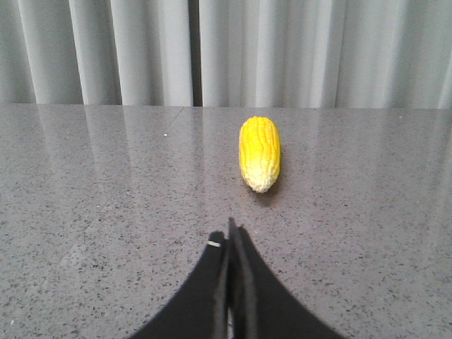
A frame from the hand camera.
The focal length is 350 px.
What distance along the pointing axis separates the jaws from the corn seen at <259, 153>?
0.248m or so.
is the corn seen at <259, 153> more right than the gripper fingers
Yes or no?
Yes.
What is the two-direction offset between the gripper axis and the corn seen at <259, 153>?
It's 0.033m right and 0.050m down.
